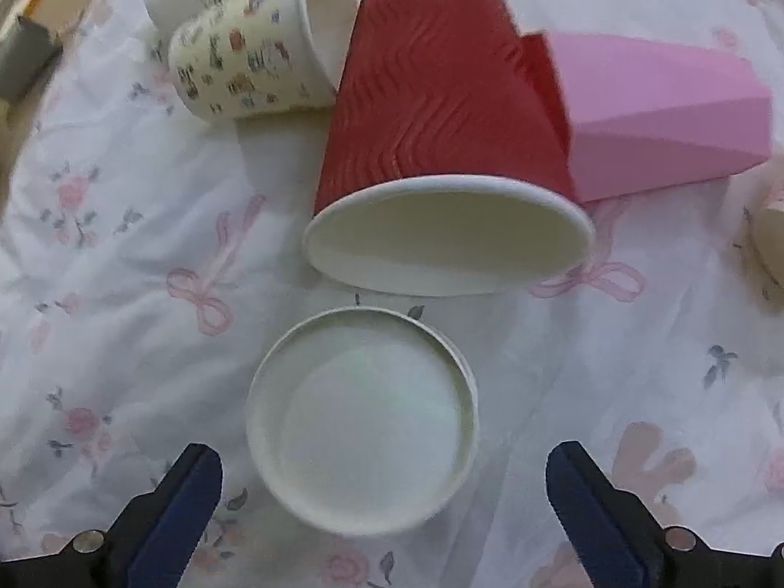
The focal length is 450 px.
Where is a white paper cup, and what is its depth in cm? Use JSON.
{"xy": [363, 405], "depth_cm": 9.8}
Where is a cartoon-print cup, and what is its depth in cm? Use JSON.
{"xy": [269, 49], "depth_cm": 13.6}
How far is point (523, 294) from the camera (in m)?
0.165
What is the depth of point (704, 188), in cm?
14.9
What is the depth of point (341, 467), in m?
0.096
